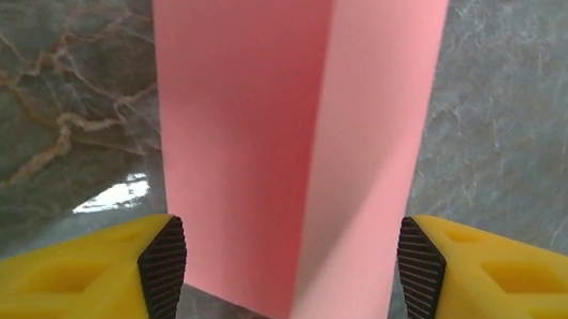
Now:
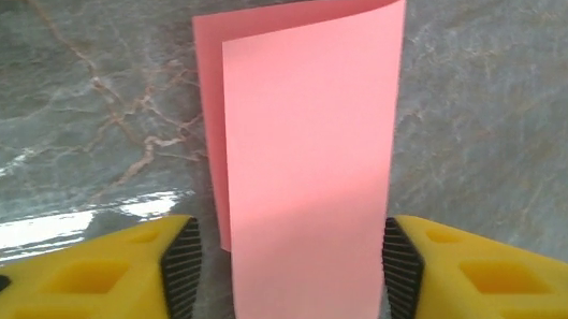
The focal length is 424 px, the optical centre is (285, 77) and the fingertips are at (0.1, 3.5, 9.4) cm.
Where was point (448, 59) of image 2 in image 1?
[498, 43]
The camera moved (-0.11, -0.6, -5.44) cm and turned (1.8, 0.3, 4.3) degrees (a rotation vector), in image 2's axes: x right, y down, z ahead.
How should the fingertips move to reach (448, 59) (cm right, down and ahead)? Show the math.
Same point in image 1: (498, 43)
Lens distortion: small
With the camera's turn undone = (498, 43) rotated by (-1.8, -0.3, -4.3) degrees = (492, 41)
Shift in x = 492 - 448 = 44 px
Pixels from centre = 492 - 285 = 207 px
Depth = (focal length * move right - pixels from centre * move ahead) / shift = (424 * (-0.11) - 207 * (-5.44)) / 44 = (-46.64 - (-1126.08)) / 44 = 1079.44 / 44 = 24.5 cm
Right of the camera = (x - centre x) * depth / focal length = (448 - 285) * 24.5 / 424 = 9.4 cm
Down from the camera = (y - centre y) * depth / focal length = (59 - 77) * 24.5 / 424 = -1.0 cm
From the fingertips = (right, down, depth) - fingertips = (9.4, -1.0, 24.5) - (0.1, 3.5, 9.4) = (9.3, -4.5, 15.1) cm
Between the fingers? no
